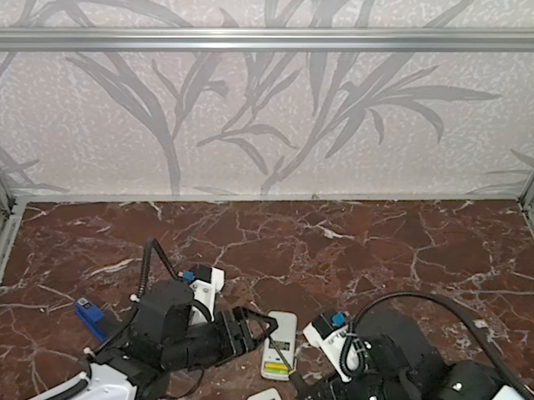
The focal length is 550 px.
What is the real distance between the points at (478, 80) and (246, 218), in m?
0.541
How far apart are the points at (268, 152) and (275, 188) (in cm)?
10.5
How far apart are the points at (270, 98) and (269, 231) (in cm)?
28.2
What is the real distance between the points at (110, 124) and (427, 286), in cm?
72.7
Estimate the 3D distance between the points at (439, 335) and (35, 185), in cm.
92.9
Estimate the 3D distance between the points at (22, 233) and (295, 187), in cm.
61.7
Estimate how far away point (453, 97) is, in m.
1.092
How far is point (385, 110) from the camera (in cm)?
112.2
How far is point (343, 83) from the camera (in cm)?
107.4
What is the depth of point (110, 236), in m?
1.185
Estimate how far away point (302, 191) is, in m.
1.280
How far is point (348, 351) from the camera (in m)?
0.707
